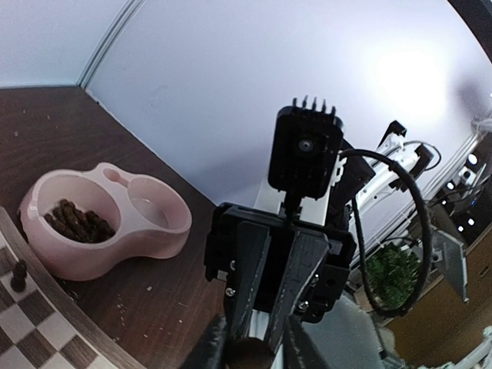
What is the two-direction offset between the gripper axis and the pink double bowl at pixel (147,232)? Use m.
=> 0.156m to the left / 0.111m down
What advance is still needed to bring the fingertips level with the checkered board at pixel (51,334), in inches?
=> approx. 1.3in
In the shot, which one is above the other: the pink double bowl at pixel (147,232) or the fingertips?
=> the pink double bowl at pixel (147,232)
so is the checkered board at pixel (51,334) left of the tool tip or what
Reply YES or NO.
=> YES
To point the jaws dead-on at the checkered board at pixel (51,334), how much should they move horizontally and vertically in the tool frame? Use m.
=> 0.191m to the left / 0.104m down
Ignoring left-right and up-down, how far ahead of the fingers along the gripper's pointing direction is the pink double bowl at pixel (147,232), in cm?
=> approx. 23.2cm
